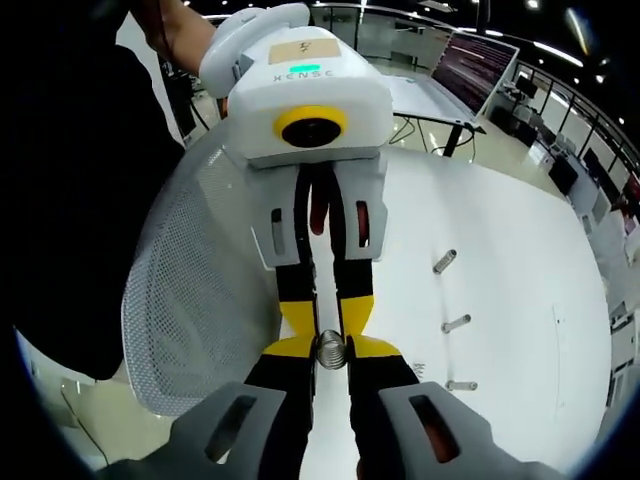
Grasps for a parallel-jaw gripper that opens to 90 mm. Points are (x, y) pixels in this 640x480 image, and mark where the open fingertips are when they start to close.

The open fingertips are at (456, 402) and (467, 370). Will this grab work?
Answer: Yes

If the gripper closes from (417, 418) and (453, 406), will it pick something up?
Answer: No

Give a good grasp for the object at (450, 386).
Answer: [[445, 392], [475, 379]]

